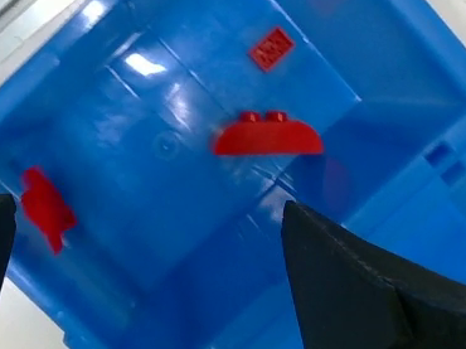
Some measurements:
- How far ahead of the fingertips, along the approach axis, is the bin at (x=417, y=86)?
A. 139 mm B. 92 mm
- B. 92 mm
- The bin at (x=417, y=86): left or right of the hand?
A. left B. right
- B. right
